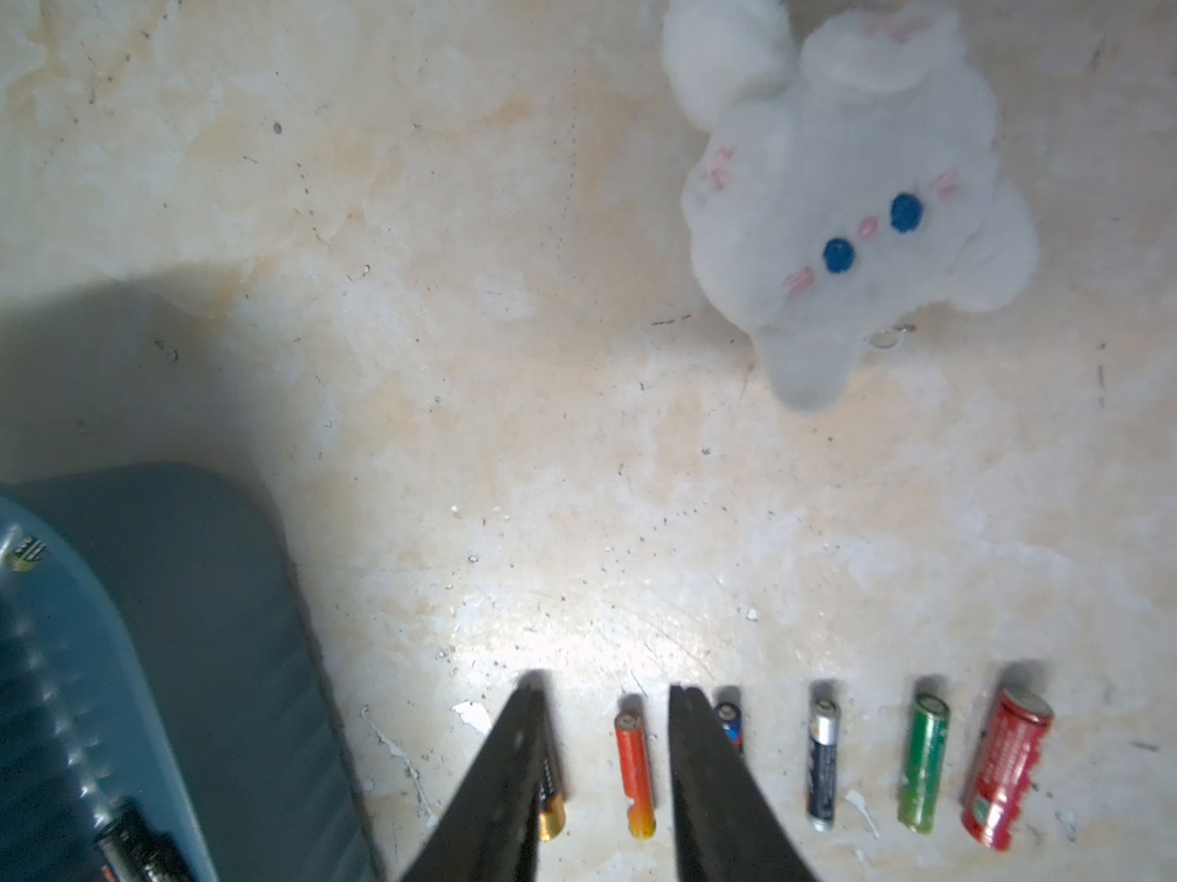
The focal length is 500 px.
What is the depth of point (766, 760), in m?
0.179
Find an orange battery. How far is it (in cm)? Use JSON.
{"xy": [632, 769], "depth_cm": 17.8}
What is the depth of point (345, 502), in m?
0.187
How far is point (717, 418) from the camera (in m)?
0.161
